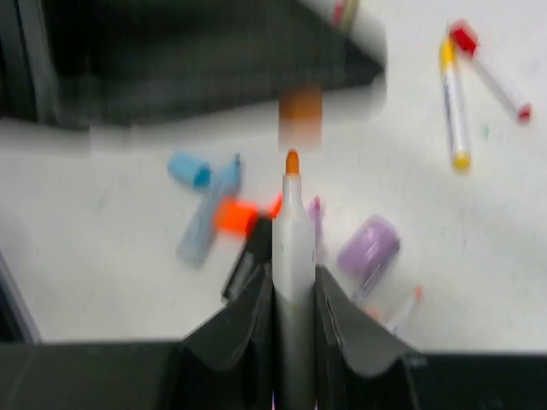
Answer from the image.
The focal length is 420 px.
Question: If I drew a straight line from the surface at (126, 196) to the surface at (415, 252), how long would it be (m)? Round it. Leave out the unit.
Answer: 0.28

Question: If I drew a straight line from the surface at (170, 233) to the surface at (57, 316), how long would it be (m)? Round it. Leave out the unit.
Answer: 0.13

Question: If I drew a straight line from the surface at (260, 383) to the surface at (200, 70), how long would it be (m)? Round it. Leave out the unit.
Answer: 0.07

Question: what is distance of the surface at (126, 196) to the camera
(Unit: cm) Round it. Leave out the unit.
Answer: 42

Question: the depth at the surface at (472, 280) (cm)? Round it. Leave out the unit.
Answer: 26

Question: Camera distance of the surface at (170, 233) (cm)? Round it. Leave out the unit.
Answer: 38

